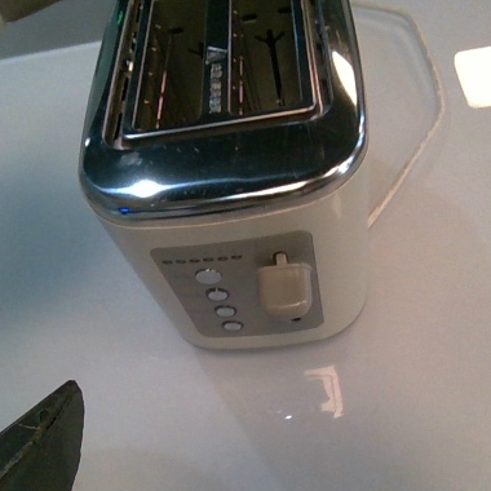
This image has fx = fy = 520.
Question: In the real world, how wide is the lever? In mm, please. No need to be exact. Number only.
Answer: 27

